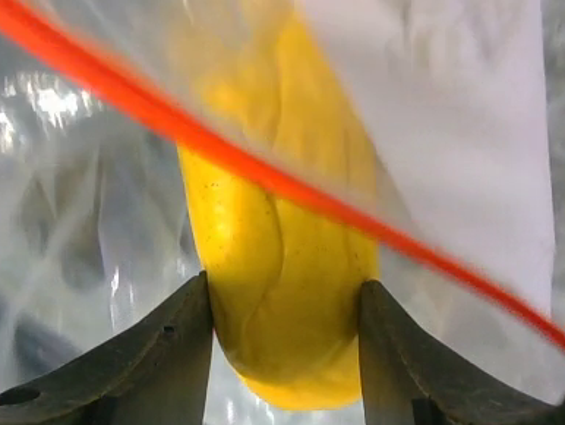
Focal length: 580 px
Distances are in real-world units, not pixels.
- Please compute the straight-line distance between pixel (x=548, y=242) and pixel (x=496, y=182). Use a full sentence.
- The direct distance between pixel (x=548, y=242) and pixel (x=496, y=182) works out to 0.025m.
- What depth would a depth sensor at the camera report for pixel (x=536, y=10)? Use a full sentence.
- The photo places pixel (x=536, y=10) at a depth of 0.144m.
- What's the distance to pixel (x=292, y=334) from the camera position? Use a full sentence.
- Pixel (x=292, y=334) appears at a camera distance of 0.136m.
